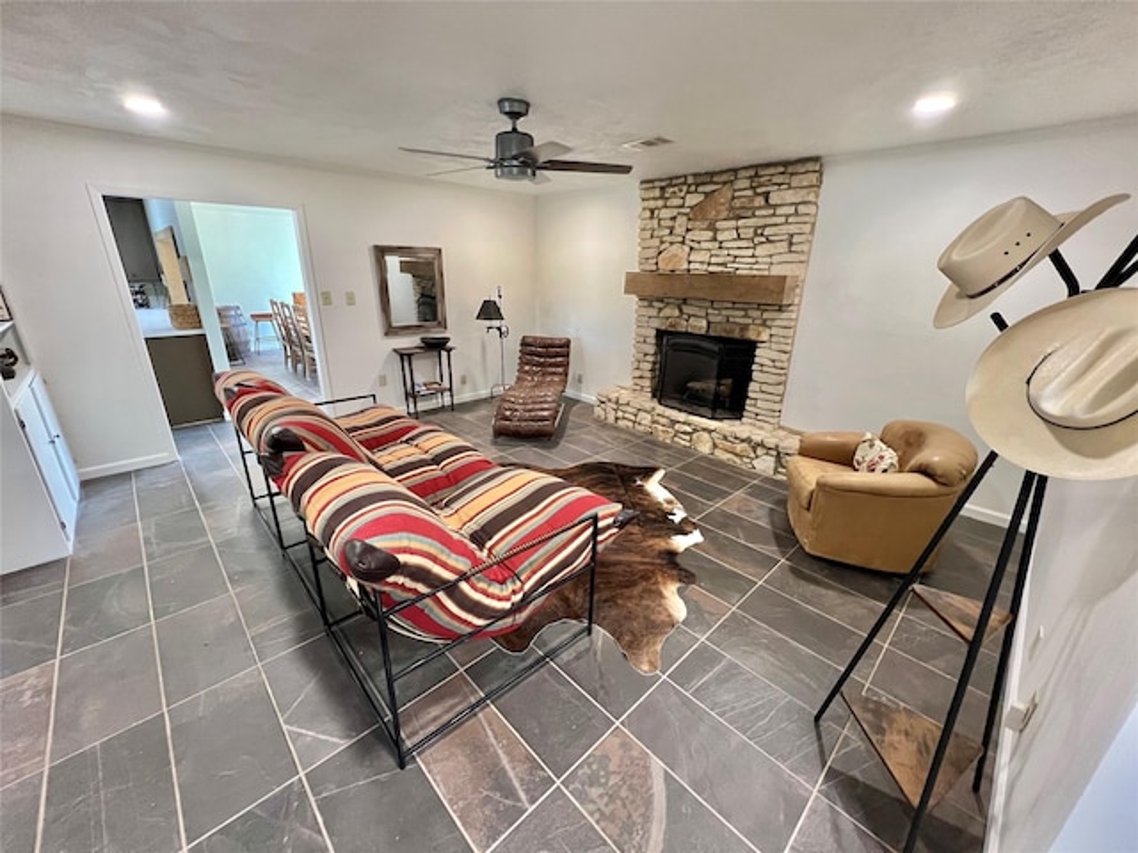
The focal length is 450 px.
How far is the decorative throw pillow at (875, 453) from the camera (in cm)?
252.9
